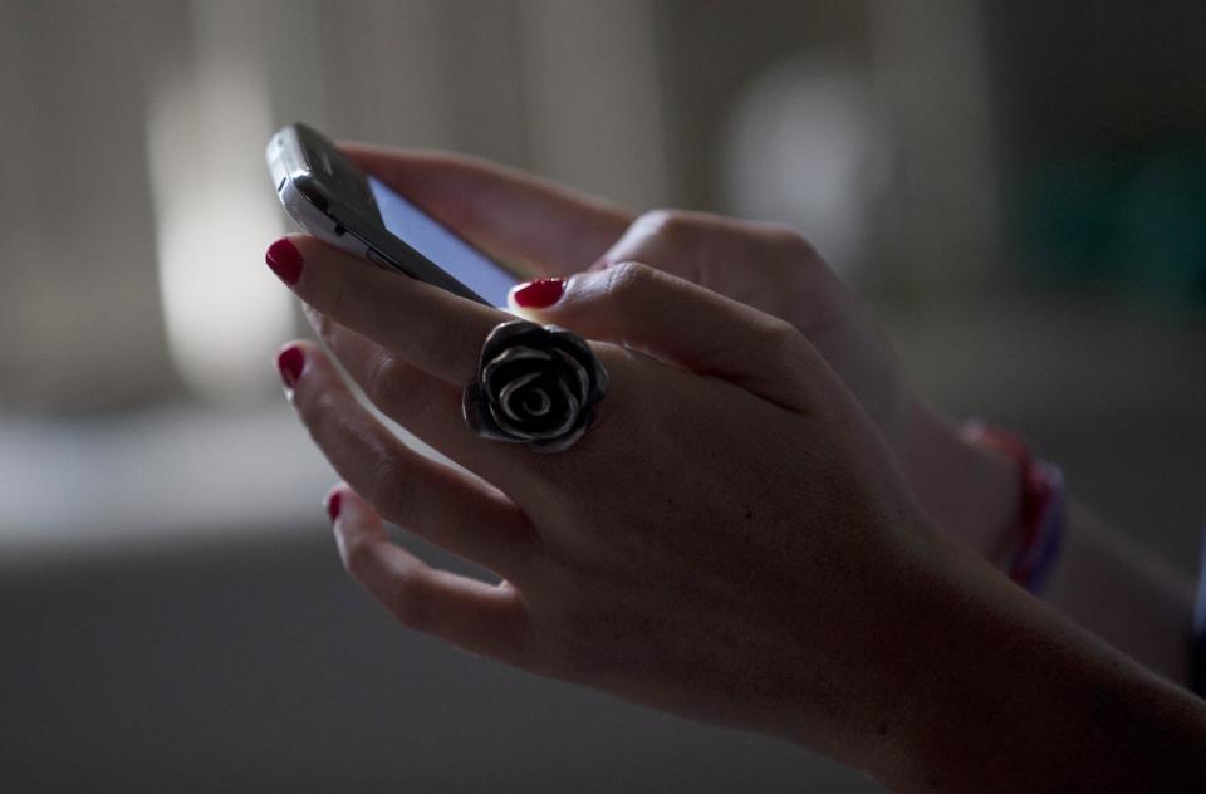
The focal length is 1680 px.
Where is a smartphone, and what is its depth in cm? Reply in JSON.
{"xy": [376, 219], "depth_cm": 39.7}
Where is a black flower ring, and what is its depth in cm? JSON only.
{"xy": [534, 387], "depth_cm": 34.9}
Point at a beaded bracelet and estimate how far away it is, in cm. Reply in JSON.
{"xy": [1032, 506], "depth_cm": 53.9}
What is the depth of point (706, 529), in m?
0.37
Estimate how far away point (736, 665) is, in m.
0.39
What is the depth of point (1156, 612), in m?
0.54
